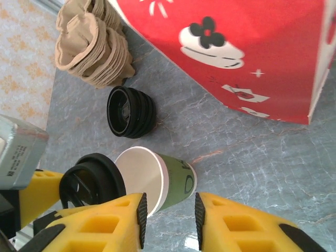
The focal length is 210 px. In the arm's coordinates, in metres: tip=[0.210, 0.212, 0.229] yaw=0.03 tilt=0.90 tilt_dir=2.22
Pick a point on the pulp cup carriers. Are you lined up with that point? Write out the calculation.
Pulp cup carriers: pixel (92, 47)
Spot straight below the gripper: (268, 184)
Offset right in the image ~ -0.222 m
Offset up in the image ~ 0.216 m
Image right, in the arm's axes = (cos(yaw), sin(yaw)) = (cos(0.03), sin(0.03)) = (1.000, 0.030)
Image up, in the arm's axes = (-sin(yaw), cos(yaw)) = (-0.030, 1.000)
Move = offset right * image right + offset up * image up = -0.222 * (1.000, 0.030) + 0.216 * (-0.030, 1.000) = (-0.228, 0.209) m
New position = tip + move = (0.210, 0.212) + (-0.228, 0.209) = (-0.018, 0.421) m
Length of the move = sqrt((-0.228)**2 + 0.209**2) = 0.309 m
Lined up (within 0.02 m)? 0.309 >= 0.02, so no
